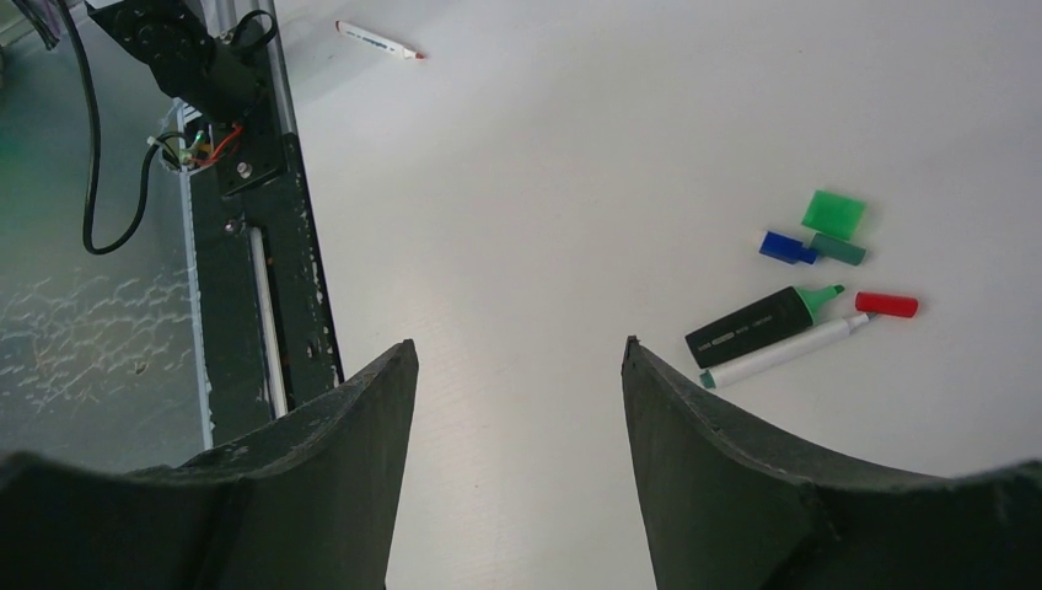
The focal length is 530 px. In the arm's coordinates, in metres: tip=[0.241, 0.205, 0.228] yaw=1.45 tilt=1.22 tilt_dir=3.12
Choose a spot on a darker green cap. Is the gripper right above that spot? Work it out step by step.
Darker green cap: pixel (838, 250)
Going straight down, the gripper lands at: (610, 419)
Error right in the image ≈ 0.150 m
Error up in the image ≈ 0.099 m
Image right, in the arm's axes = (cos(yaw), sin(yaw)) = (cos(1.45), sin(1.45)) = (0.121, 0.993)
Image up, in the arm's axes = (-sin(yaw), cos(yaw)) = (-0.993, 0.121)
Move = error right × image right + error up × image up = 0.150 × (0.121, 0.993) + 0.099 × (-0.993, 0.121) = (-0.080, 0.161) m
New position = tip + move = (0.241, 0.205) + (-0.080, 0.161) = (0.161, 0.366) m
Distance to move = √((-0.080)² + 0.161²) = 0.180 m
Lined up (within 0.02 m)? 0.180 ≥ 0.02, so no
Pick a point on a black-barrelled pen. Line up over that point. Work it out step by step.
Black-barrelled pen: pixel (752, 327)
Going straight down, the gripper lands at: (610, 419)
Error right in the image ≈ 0.092 m
Error up in the image ≈ 0.052 m
Image right, in the arm's axes = (cos(yaw), sin(yaw)) = (cos(1.45), sin(1.45)) = (0.121, 0.993)
Image up, in the arm's axes = (-sin(yaw), cos(yaw)) = (-0.993, 0.121)
Move = error right × image right + error up × image up = 0.092 × (0.121, 0.993) + 0.052 × (-0.993, 0.121) = (-0.041, 0.098) m
New position = tip + move = (0.241, 0.205) + (-0.041, 0.098) = (0.200, 0.303) m
Distance to move = √((-0.041)² + 0.098²) = 0.106 m
Lined up to begin with (within 0.02 m)? 0.106 ≥ 0.02, so no
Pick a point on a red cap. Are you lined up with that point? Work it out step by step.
Red cap: pixel (887, 304)
Going straight down, the gripper lands at: (610, 419)
Error right in the image ≈ 0.171 m
Error up in the image ≈ 0.062 m
Image right, in the arm's axes = (cos(yaw), sin(yaw)) = (cos(1.45), sin(1.45)) = (0.121, 0.993)
Image up, in the arm's axes = (-sin(yaw), cos(yaw)) = (-0.993, 0.121)
Move = error right × image right + error up × image up = 0.171 × (0.121, 0.993) + 0.062 × (-0.993, 0.121) = (-0.041, 0.177) m
New position = tip + move = (0.241, 0.205) + (-0.041, 0.177) = (0.200, 0.382) m
Distance to move = √((-0.041)² + 0.177²) = 0.182 m
Lined up (within 0.02 m)? 0.182 ≥ 0.02, so no
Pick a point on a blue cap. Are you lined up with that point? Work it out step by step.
Blue cap: pixel (787, 247)
Going straight down, the gripper lands at: (610, 419)
Error right in the image ≈ 0.120 m
Error up in the image ≈ 0.103 m
Image right, in the arm's axes = (cos(yaw), sin(yaw)) = (cos(1.45), sin(1.45)) = (0.121, 0.993)
Image up, in the arm's axes = (-sin(yaw), cos(yaw)) = (-0.993, 0.121)
Move = error right × image right + error up × image up = 0.120 × (0.121, 0.993) + 0.103 × (-0.993, 0.121) = (-0.088, 0.132) m
New position = tip + move = (0.241, 0.205) + (-0.088, 0.132) = (0.153, 0.337) m
Distance to move = √((-0.088)² + 0.132²) = 0.159 m
Lined up (within 0.02 m)? 0.159 ≥ 0.02, so no
